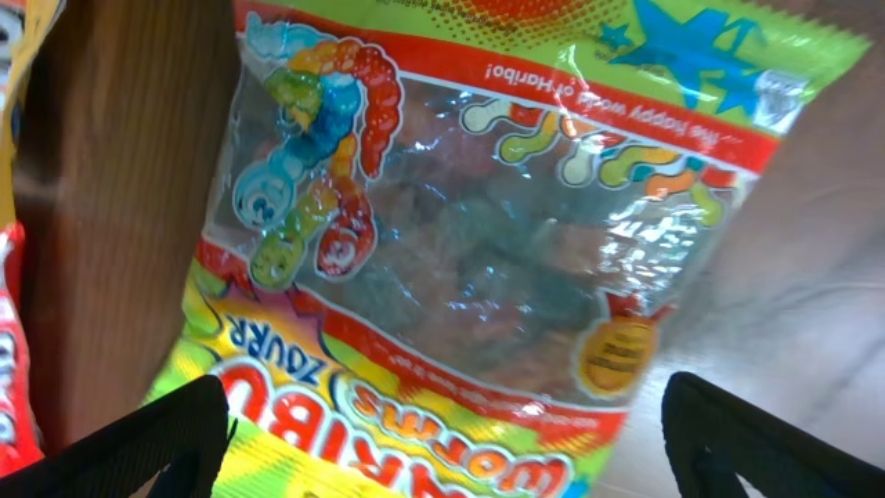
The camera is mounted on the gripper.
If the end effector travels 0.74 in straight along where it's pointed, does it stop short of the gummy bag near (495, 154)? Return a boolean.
True
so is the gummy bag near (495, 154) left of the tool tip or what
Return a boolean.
False
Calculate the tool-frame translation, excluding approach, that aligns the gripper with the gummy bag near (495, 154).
0.5 in to the right / 1.9 in up
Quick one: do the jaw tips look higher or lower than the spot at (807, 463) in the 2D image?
Higher
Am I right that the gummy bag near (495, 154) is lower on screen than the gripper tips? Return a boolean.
False
